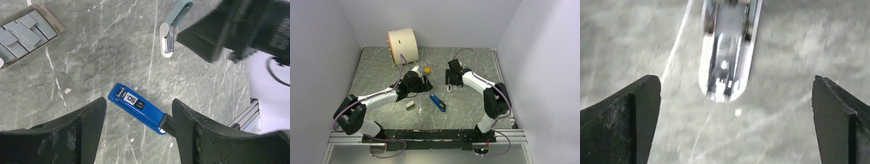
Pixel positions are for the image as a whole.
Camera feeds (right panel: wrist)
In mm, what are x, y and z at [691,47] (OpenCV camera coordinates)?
(-19, -20, 205)

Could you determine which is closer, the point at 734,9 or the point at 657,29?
the point at 734,9

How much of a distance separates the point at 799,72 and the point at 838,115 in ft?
0.325

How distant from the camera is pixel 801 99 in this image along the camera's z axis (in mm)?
210

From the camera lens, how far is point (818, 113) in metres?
0.136

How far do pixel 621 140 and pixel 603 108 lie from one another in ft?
0.038

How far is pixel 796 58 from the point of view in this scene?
0.199 metres

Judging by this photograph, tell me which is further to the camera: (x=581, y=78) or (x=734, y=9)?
(x=581, y=78)

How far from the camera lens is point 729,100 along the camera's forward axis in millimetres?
214

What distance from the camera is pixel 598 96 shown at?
0.228 m

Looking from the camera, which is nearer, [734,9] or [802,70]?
[734,9]

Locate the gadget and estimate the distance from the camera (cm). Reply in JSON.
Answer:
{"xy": [727, 34], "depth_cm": 17.9}

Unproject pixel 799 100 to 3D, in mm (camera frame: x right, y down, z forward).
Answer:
(44, 10, 210)

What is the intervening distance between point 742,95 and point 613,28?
8.3cm

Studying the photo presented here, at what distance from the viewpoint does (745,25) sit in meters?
0.179

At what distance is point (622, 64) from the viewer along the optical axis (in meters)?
0.216

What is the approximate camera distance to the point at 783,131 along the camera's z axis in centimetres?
22.1

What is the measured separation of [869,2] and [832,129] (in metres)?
0.096
